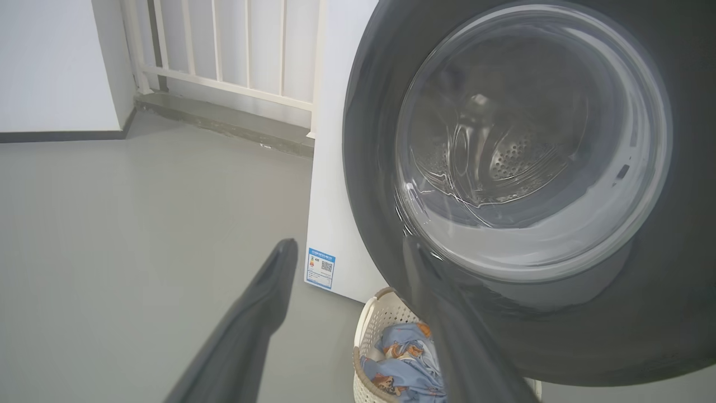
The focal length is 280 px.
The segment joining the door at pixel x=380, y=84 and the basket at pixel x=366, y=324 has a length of 0.40 metres.
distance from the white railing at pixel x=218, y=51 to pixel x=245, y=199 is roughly 0.77 metres
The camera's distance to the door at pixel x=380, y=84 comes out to 0.40 metres.
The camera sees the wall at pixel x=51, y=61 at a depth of 0.96 metres.
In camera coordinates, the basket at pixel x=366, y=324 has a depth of 0.48 metres.
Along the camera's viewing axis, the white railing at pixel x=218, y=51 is 1.24 metres out.
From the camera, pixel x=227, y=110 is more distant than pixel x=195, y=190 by 0.51 metres.
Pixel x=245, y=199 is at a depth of 0.96 metres.
